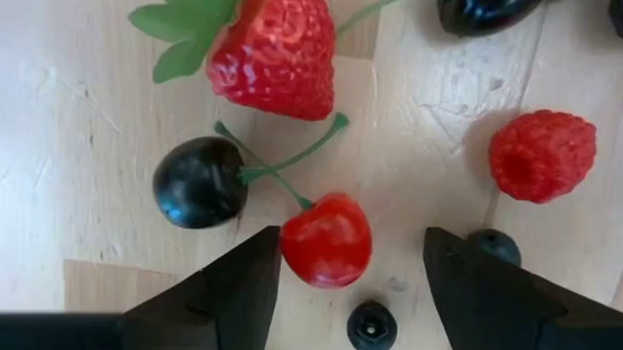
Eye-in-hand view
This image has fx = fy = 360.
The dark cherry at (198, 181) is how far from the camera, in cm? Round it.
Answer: 9 centimetres
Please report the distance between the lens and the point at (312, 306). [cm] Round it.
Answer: 12 centimetres
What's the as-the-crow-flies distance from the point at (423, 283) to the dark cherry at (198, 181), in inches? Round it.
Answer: 3 inches
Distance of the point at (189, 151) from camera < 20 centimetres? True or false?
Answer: true
